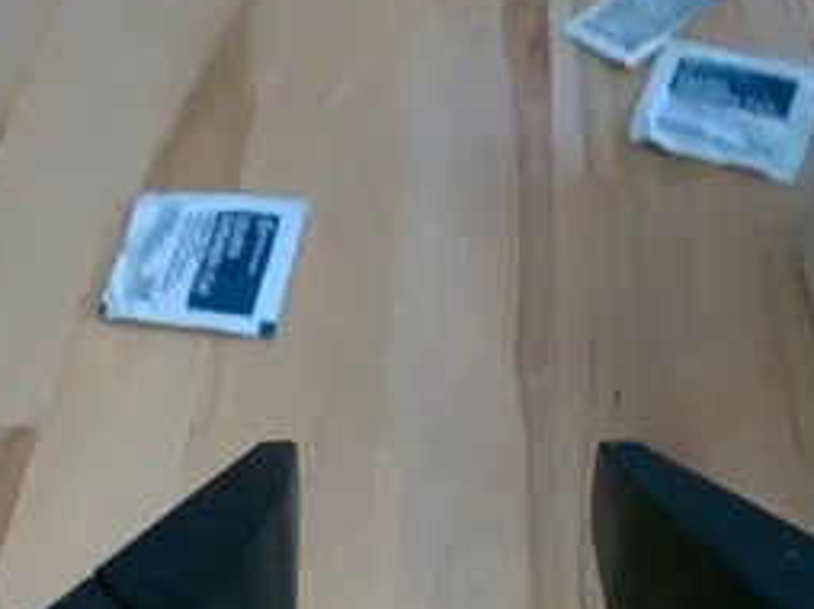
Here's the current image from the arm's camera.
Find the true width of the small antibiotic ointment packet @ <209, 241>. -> about 2.0 in
